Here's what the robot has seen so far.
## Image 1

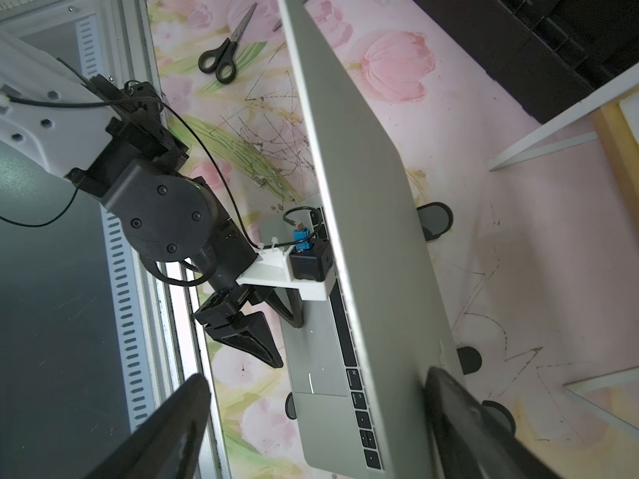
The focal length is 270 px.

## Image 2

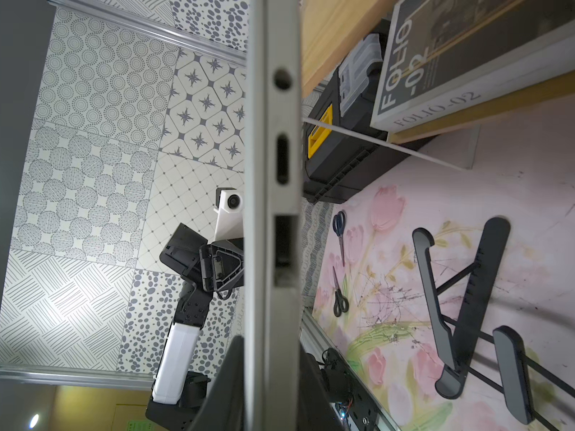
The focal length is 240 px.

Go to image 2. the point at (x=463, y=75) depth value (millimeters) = 238
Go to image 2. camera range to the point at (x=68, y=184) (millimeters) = 638
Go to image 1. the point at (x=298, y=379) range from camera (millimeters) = 352
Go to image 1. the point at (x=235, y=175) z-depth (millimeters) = 406
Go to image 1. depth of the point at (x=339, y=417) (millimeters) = 318
